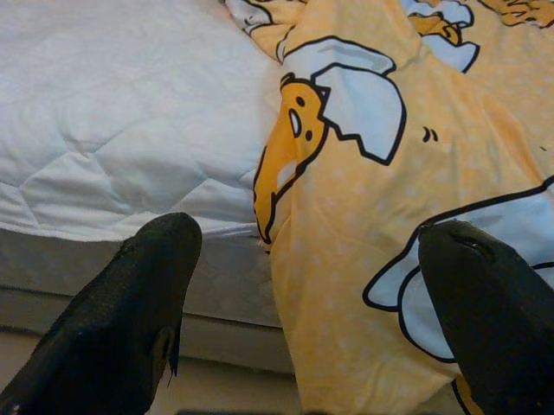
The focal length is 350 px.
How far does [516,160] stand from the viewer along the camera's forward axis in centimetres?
33.6

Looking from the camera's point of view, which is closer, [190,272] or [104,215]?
[190,272]

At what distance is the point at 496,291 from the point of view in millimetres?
69

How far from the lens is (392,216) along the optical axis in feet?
1.077

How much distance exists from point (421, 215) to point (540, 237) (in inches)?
4.06

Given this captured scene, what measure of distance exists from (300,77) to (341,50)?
0.057 m

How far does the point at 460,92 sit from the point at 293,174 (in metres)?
0.213

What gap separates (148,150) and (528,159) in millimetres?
400

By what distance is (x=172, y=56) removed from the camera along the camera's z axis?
530 millimetres

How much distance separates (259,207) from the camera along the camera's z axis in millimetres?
385

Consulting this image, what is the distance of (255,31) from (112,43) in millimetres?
239

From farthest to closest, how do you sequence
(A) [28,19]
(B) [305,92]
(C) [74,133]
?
(A) [28,19]
(C) [74,133]
(B) [305,92]

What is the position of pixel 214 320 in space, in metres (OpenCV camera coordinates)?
(-0.110, 0.184, 0.594)

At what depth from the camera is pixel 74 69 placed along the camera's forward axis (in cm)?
52.3

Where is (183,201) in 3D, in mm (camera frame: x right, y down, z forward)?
(-113, -10, 414)

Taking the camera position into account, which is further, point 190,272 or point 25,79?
point 25,79

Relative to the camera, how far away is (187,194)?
41.1 cm

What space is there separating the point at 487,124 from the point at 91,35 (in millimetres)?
622

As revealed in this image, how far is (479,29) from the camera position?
49.8cm

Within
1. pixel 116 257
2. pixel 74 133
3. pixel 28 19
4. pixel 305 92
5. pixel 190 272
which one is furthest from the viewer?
pixel 28 19

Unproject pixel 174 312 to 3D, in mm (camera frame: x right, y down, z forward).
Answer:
(-25, 24, 84)

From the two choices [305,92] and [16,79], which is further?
[16,79]

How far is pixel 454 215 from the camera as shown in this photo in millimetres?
323
